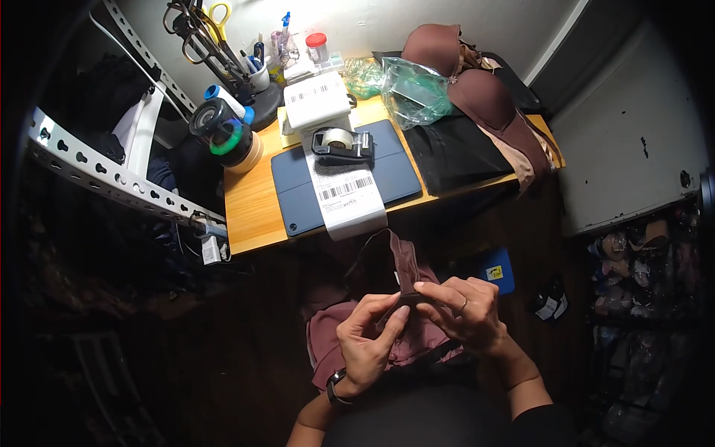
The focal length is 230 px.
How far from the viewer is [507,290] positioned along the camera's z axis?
1.845ft

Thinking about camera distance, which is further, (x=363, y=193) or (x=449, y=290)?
(x=363, y=193)

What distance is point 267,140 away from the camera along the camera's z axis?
41.4 cm

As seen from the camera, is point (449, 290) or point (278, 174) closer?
point (449, 290)

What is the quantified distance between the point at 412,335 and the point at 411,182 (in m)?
0.306

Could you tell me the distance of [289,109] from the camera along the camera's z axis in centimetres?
32.5

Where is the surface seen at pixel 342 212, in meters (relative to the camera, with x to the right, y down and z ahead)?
(-0.038, -0.022, 0.368)

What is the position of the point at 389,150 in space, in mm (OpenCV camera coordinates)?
(41, -134, 390)

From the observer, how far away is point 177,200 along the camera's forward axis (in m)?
0.282

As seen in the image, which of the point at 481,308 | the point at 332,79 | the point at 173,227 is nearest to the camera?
the point at 481,308

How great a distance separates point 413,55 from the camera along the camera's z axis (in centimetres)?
38.3

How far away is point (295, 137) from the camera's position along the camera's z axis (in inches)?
16.11

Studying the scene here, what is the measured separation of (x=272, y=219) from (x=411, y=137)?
0.963 ft

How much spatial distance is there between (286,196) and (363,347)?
0.277 meters

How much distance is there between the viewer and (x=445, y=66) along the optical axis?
362 mm

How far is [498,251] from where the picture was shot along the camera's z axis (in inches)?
24.11

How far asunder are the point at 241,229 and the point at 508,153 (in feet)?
1.796

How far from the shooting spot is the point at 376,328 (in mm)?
225

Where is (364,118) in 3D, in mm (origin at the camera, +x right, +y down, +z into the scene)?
(-4, -212, 418)

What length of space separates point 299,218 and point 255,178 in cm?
13.1

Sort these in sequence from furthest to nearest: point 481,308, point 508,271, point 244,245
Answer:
1. point 508,271
2. point 244,245
3. point 481,308

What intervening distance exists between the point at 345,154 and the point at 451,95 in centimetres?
26.7

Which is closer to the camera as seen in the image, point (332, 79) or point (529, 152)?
point (332, 79)
